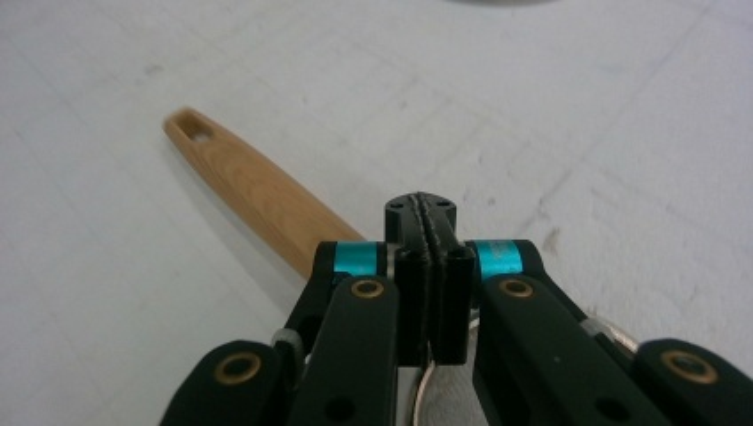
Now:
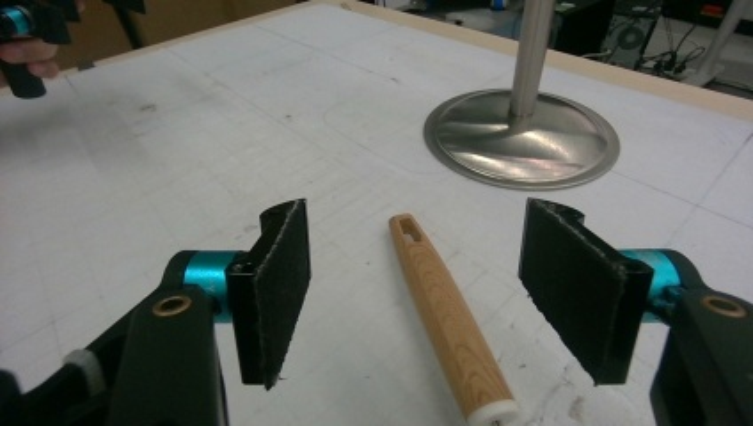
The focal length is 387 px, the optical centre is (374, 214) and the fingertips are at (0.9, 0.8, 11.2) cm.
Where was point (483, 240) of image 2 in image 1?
[447, 65]
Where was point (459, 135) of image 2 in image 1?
out of view
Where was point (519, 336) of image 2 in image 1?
[488, 169]
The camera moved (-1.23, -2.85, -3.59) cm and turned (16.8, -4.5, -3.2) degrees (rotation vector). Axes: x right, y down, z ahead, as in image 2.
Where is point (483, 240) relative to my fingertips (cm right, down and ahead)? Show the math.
Same point in image 1: (447, 65)
Lens distortion: small
Corrected for the turn = (447, 65) rotated by (-16.8, 4.5, 3.2) degrees = (478, 189)
Disparity in y = 189 - 240 = -51 px
Pixels from centre = 189 - 214 = -25 px
Depth = (focal length * move down - pixels from centre * move ahead) / disparity = (387 * (-2.85) - (-25) * (-3.59)) / (-51) = (-1102.95 - 89.75) / (-51) = -1192.7 / (-51) = 23.4 cm
Right of the camera = (x - centre x) * depth / focal length = (483 - 374) * 23.4 / 387 = 6.6 cm
Down from the camera = (y - centre y) * depth / focal length = (240 - 214) * 23.4 / 387 = 1.6 cm
Offset = (right, down, depth) - fingertips = (6.6, 1.6, 23.4) - (0.9, 0.8, 11.2) = (5.7, 0.8, 12.2) cm
Between the fingers? no
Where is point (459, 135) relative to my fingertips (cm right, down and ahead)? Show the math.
Same point in image 1: out of view, so can't triangulate
Estimated depth ~ 29.8 cm
Right of the camera = (x - centre x) * depth / focal length = (459 - 374) * 29.8 / 387 = 6.5 cm
Down from the camera = (y - centre y) * depth / focal length = (135 - 214) * 29.8 / 387 = -6.1 cm
Offset = (right, down, depth) - fingertips = (6.5, -6.1, 29.8) - (0.9, 0.8, 11.2) = (5.6, -6.9, 18.6) cm
Between the fingers? no
